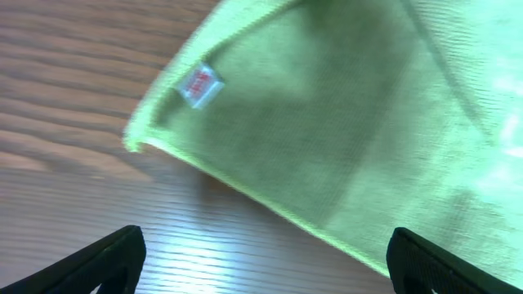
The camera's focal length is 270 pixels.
<question>Horizontal alignment with the green fabric at column 356, row 127 requires moving which way, left or right? Answer in a sentence.</question>
<answer>For alignment with the green fabric at column 356, row 127, the direction of travel is right.</answer>
<question>In the tool frame, what's the up-or-down component of the offset to the small white tag at column 200, row 86 from the tool axis in centimetres? A rough figure will do. Answer in a sentence.</question>
<answer>The up/down offset of the small white tag at column 200, row 86 from the tool axis, in the gripper's own frame, is 4 centimetres up.</answer>
<question>How much does the wrist need to advance for the fingertips to be even with the green fabric at column 356, row 127 in centimetres? A rough figure will do. Answer in a sentence.</question>
<answer>The approach depth from the fingertips to the green fabric at column 356, row 127 is about 7 centimetres.</answer>
<question>How much lateral travel brings the tool tip in line with the small white tag at column 200, row 86 in centimetres? A rough figure will do. Answer in a sentence.</question>
<answer>The horizontal offset in the image from the tool tip to the small white tag at column 200, row 86 is 4 centimetres left.</answer>
<question>Given the wrist camera frame, should the end effector be moved up or down to point directly at the green fabric at column 356, row 127? Answer in a sentence.</question>
<answer>In the wrist camera image, pointing straight at the green fabric at column 356, row 127 requires the gripper to move up.</answer>
